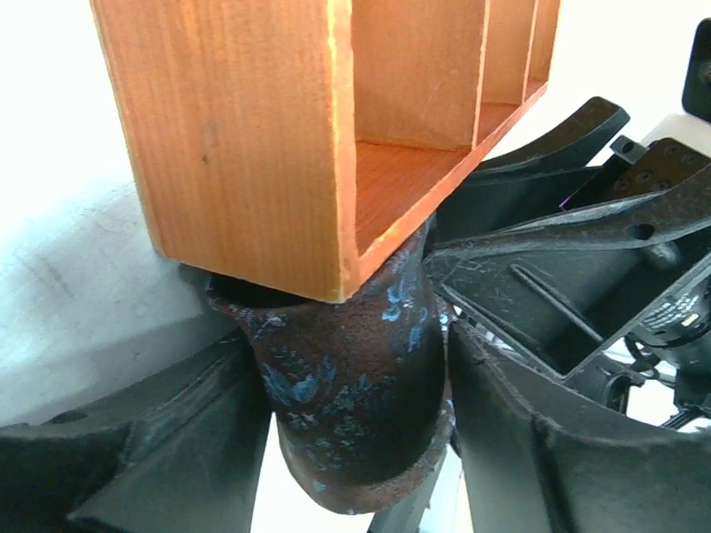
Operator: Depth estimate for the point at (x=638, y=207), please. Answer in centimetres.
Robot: 16.8 centimeters or so.
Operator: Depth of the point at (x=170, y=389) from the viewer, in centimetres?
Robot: Estimated at 8.9 centimeters.
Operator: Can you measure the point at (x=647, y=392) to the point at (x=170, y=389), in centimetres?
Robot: About 42.4 centimeters apart.
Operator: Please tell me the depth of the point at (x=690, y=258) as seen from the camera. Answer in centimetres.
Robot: Maybe 16.6 centimeters.
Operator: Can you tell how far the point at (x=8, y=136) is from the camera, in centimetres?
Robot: Depth: 7.8 centimeters.
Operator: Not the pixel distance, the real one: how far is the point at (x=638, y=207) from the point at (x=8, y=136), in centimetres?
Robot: It comes to 18.0 centimeters.
